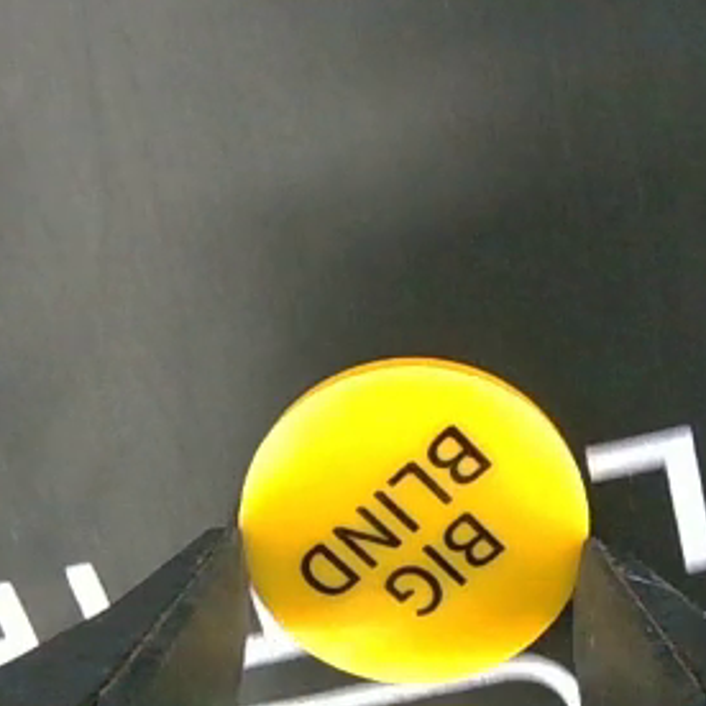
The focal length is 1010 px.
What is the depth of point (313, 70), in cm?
12.9
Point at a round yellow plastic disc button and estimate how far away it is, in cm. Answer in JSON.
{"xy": [415, 517], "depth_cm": 14.1}
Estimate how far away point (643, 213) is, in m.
0.13
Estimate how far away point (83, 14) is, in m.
0.13
